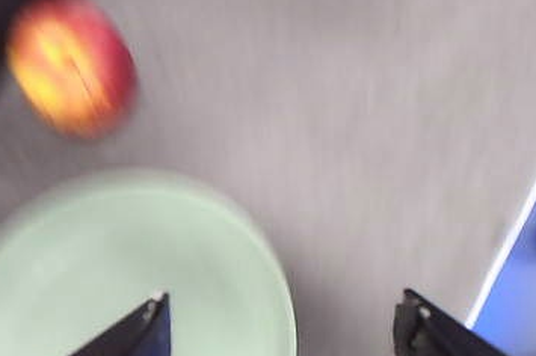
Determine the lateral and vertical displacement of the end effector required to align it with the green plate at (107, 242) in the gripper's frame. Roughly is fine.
Move the gripper 11cm left and 12cm down.
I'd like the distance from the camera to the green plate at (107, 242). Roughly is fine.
About 43cm from the camera.
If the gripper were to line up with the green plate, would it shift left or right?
Left, as far as I can tell.
